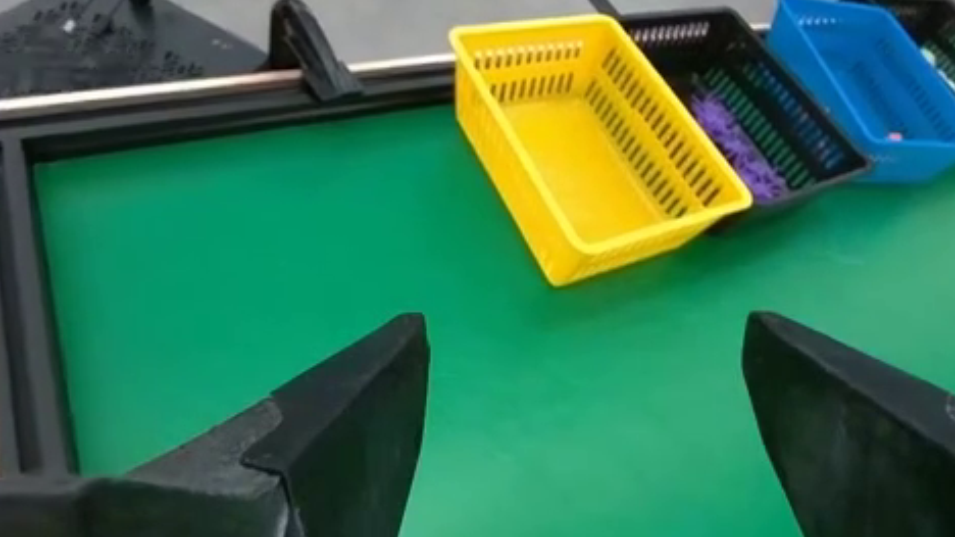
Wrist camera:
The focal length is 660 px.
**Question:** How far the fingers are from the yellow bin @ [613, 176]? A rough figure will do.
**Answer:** 29 cm

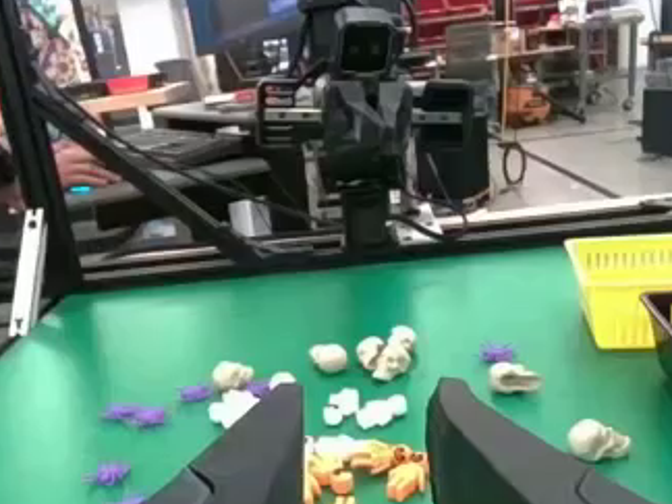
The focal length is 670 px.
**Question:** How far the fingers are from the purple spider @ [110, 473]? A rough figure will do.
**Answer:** 40 cm

